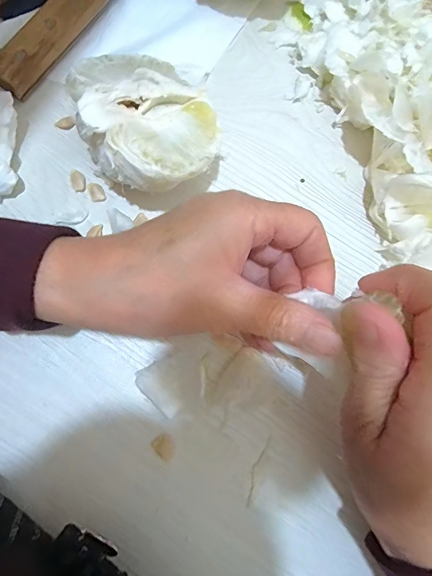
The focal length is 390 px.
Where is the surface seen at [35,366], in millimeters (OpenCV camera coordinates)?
(-112, 46, 242)

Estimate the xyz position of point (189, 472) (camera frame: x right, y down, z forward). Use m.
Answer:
(-0.017, 0.102, 0.241)

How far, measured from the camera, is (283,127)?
270 millimetres

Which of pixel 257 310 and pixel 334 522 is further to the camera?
pixel 334 522

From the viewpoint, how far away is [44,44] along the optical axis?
0.241 metres

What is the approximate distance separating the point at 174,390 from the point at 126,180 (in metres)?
0.129

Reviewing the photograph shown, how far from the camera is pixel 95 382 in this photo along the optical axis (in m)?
0.244

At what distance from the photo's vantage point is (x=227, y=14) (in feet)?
0.897

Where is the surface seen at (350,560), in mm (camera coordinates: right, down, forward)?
(72, 147, 247)

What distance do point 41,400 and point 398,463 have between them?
19.1 cm

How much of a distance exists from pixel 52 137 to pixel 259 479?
0.843ft

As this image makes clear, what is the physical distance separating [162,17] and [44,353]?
0.834 feet

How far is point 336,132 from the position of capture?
0.891 ft

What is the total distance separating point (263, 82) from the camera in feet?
0.887

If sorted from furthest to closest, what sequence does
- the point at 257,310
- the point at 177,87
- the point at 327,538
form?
the point at 327,538 > the point at 177,87 > the point at 257,310

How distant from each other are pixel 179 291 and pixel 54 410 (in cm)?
13.2

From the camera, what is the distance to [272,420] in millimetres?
249

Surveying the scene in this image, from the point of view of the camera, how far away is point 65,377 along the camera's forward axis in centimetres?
24.3

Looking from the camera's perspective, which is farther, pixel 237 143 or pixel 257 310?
pixel 237 143

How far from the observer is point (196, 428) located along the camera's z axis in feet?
0.804

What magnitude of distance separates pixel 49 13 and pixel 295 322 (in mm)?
266

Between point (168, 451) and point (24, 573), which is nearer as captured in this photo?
point (24, 573)

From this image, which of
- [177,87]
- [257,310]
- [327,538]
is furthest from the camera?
[327,538]
